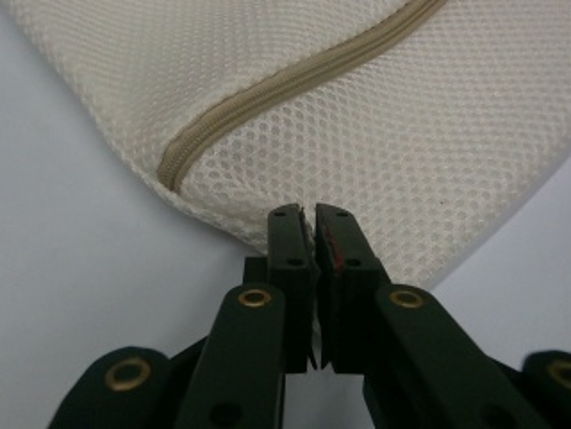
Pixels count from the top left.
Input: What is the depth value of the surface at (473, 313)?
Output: 5.8 inches
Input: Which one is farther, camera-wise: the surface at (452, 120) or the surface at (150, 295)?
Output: The surface at (452, 120)
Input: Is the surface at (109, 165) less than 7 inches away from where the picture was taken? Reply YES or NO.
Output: YES
